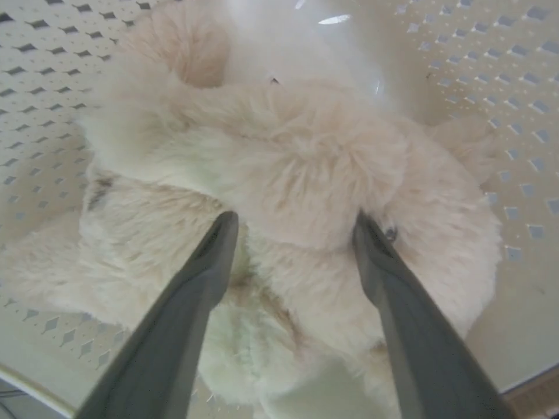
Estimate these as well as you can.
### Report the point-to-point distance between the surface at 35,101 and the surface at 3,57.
0.035 m

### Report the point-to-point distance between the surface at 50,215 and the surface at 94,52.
0.113 m

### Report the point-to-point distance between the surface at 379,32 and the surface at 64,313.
0.261 m

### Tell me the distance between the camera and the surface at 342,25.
0.169 m

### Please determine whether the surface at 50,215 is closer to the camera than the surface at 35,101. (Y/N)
N

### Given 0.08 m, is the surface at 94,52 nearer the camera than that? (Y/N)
N

